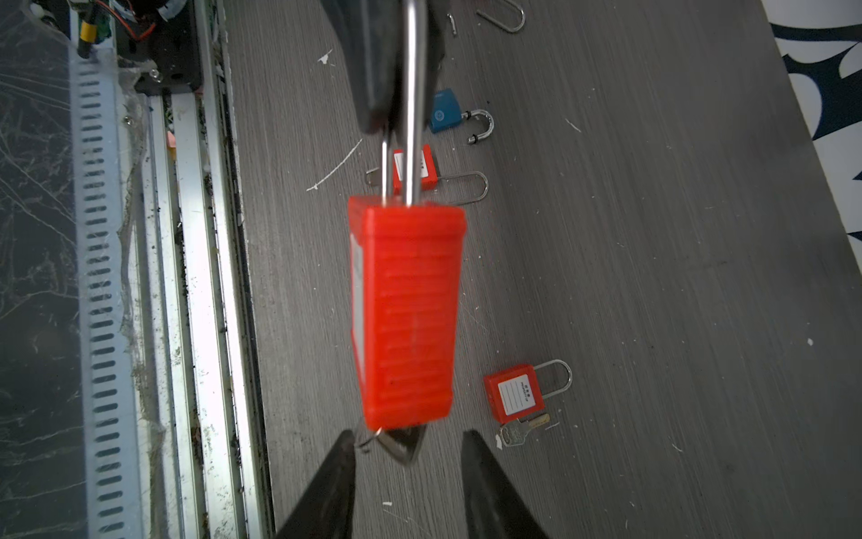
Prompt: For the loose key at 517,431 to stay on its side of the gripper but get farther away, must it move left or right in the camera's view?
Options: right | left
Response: right

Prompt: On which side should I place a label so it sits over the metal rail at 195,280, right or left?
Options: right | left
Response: left

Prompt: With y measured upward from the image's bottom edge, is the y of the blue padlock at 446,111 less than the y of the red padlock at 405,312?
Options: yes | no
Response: no

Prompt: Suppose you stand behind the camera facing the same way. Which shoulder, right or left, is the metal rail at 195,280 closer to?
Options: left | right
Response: left

